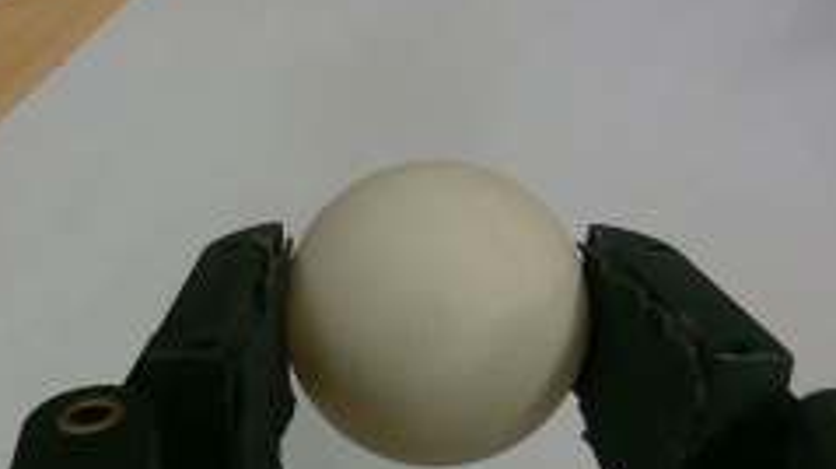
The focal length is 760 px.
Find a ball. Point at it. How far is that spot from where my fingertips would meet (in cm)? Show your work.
Where the fingertips would meet: at (428, 314), depth: about 11.4 cm
Ball: at (438, 306), depth: about 9.0 cm
Forward = object depth - fingertip depth = 9.0 - 11.4 = -2.4 cm
Right of the fingertips: about -0.1 cm
Down from the fingertips: about -0.2 cm
Straight-line distance = sqrt(forward^2 + right^2 + down^2) = sqrt((-2.4)^2 + (-0.1)^2 + (-0.2)^2) = 2.4 cm
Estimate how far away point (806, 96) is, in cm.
35.1
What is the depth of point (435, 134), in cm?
35.1
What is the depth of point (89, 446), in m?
0.068
